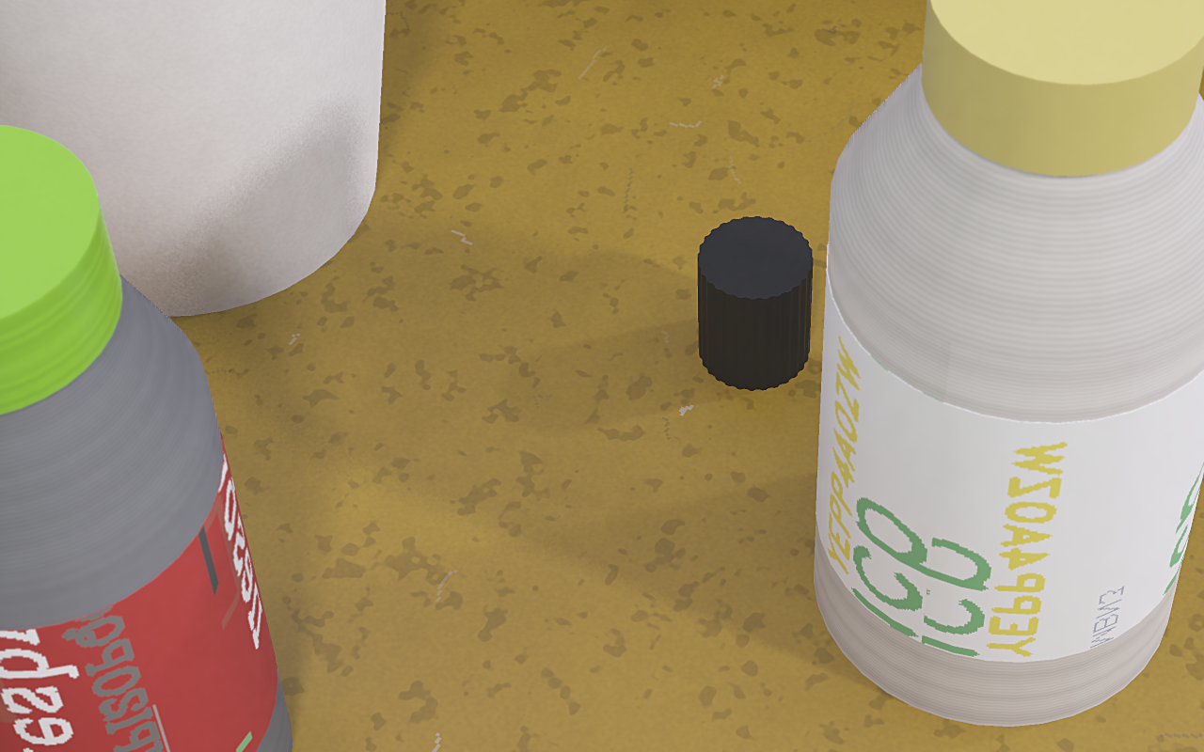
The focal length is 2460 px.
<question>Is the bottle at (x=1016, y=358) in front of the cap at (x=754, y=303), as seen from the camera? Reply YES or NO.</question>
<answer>YES</answer>
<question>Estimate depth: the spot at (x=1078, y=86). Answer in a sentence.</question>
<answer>Along the camera's viewing axis, the spot at (x=1078, y=86) is 0.250 metres out.</answer>
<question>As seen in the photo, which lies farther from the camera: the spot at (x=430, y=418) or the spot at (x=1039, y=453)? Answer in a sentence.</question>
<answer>As for the spot at (x=430, y=418) and the spot at (x=1039, y=453), the farther away is the spot at (x=430, y=418).</answer>
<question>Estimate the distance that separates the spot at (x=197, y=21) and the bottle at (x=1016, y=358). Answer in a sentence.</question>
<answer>Measured in 3D, the distance from the spot at (x=197, y=21) to the bottle at (x=1016, y=358) is 0.122 metres.</answer>
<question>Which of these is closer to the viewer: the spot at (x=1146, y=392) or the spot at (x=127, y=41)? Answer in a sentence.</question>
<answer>In the comparison between the spot at (x=1146, y=392) and the spot at (x=127, y=41), the closer to the camera is the spot at (x=1146, y=392).</answer>
